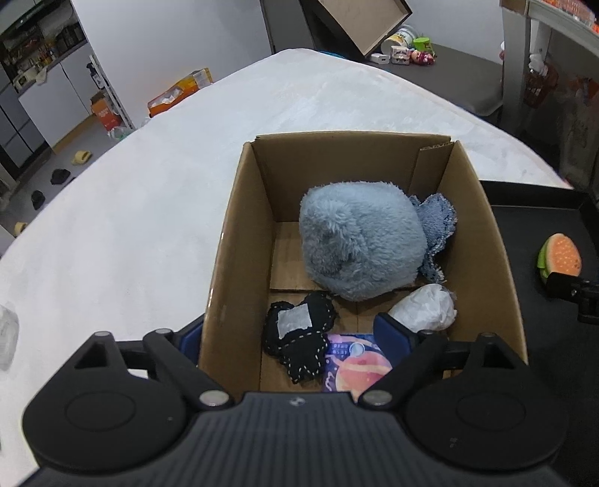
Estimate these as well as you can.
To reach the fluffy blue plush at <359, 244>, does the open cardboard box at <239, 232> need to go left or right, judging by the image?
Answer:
right
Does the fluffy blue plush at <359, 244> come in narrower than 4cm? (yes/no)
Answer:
no
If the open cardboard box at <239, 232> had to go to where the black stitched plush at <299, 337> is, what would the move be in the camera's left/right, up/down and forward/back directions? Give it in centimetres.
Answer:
right: 4cm, down: 7cm, forward: 1cm
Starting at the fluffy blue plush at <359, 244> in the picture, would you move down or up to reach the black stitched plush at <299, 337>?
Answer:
down
